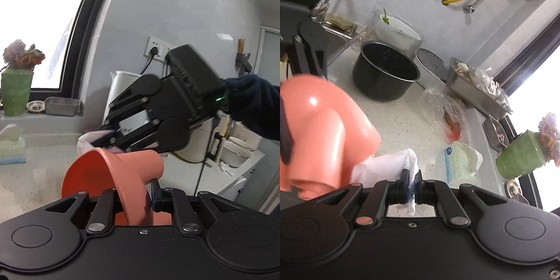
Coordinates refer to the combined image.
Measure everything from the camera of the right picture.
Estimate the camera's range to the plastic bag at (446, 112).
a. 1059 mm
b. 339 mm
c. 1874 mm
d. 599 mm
d. 599 mm
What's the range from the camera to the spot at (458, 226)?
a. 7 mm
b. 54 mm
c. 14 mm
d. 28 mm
b. 54 mm
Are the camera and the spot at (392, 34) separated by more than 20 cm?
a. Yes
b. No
a. Yes
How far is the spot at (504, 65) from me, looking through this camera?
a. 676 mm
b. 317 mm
a. 676 mm
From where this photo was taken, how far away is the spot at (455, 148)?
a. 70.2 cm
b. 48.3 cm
b. 48.3 cm
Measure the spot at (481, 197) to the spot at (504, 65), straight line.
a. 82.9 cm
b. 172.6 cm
a. 82.9 cm
